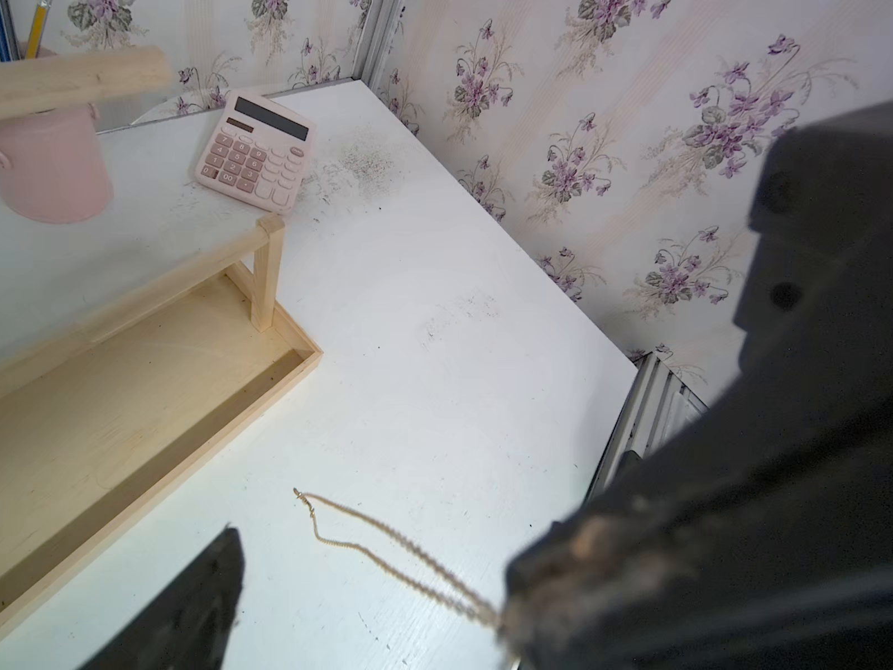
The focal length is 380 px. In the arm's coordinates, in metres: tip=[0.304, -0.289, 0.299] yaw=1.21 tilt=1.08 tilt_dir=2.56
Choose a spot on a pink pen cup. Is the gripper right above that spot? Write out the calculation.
Pink pen cup: at (41, 154)
Where the gripper would land: (271, 574)
Error right in the picture ≈ -0.250 m
Error up in the picture ≈ 0.283 m
Picture right, in the arm's axes = (cos(yaw), sin(yaw)) = (cos(1.21), sin(1.21)) = (0.353, 0.936)
Picture up, in the arm's axes = (-sin(yaw), cos(yaw)) = (-0.936, 0.353)
Move = error right × picture right + error up × picture up = -0.250 × (0.353, 0.936) + 0.283 × (-0.936, 0.353) = (-0.353, -0.134) m
New position = tip + move = (0.304, -0.289) + (-0.353, -0.134) = (-0.049, -0.423) m
Length of the move = √((-0.353)² + (-0.134)²) = 0.378 m
Lined up (within 0.02 m)? 0.378 ≥ 0.02, so no
